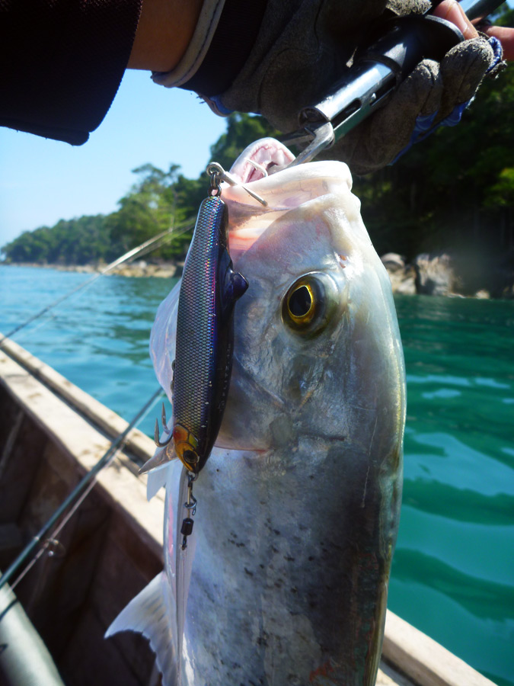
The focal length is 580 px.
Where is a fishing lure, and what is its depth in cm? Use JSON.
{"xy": [203, 336], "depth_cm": 19.7}
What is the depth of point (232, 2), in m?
0.250
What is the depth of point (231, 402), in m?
0.210
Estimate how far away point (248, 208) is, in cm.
21.6
